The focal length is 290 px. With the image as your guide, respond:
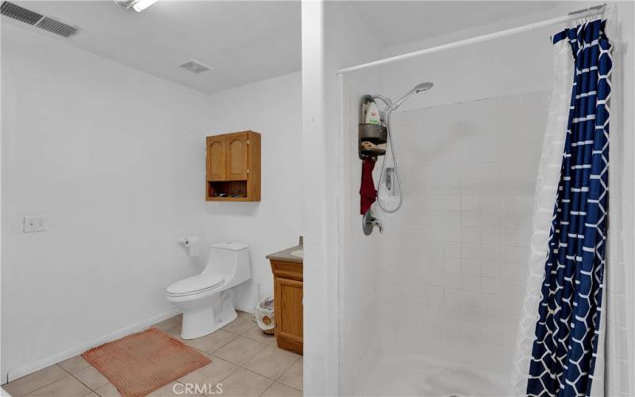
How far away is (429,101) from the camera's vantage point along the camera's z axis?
2.08 metres

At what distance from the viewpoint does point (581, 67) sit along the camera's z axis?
99 cm

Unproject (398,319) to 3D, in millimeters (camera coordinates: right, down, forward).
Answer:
(602, 895, 2146)

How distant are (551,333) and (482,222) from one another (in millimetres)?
948

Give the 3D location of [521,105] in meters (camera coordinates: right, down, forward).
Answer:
(1.26, -0.57, 1.80)

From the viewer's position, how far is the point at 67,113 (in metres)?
2.26

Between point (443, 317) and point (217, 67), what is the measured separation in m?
2.79

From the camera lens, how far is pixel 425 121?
2076mm

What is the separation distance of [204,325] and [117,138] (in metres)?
1.82

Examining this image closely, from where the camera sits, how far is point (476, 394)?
175 centimetres

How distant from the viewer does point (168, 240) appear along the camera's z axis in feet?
9.73

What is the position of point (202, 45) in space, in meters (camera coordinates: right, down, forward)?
(-0.89, -1.19, 2.26)

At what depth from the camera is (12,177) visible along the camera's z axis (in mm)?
1983

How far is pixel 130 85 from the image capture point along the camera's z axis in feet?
8.66

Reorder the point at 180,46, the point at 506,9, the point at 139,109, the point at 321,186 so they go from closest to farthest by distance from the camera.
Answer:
the point at 321,186
the point at 506,9
the point at 180,46
the point at 139,109

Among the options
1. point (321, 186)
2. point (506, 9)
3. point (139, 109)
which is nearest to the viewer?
point (321, 186)

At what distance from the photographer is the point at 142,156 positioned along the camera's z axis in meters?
2.74

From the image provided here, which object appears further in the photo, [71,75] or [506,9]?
[71,75]

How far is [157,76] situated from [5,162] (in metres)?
1.39

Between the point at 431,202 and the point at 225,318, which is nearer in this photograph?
the point at 431,202

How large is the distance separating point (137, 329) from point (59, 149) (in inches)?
65.4

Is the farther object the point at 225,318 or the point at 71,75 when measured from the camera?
the point at 225,318

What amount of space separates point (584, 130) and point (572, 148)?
64mm
